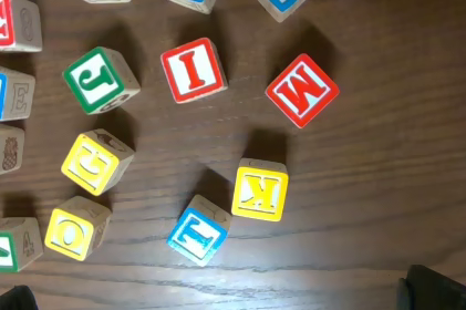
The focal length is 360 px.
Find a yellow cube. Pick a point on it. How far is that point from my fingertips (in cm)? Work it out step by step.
Where the fingertips would meet: pixel (208, 307), depth ≈ 9.5 cm
Yellow cube: pixel (100, 156), depth ≈ 22.3 cm
Forward = object depth - fingertip depth = 22.3 - 9.5 = 12.8 cm
Right of the fingertips ≈ -6.7 cm
Down from the fingertips ≈ -4.6 cm
Straight-line distance = sqrt(forward^2 + right^2 + down^2) = sqrt(12.8^2 + (-6.7)^2 + (-4.6)^2) = 15.2 cm
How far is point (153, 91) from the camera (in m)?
0.239
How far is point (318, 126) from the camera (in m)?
0.229
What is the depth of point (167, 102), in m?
0.240
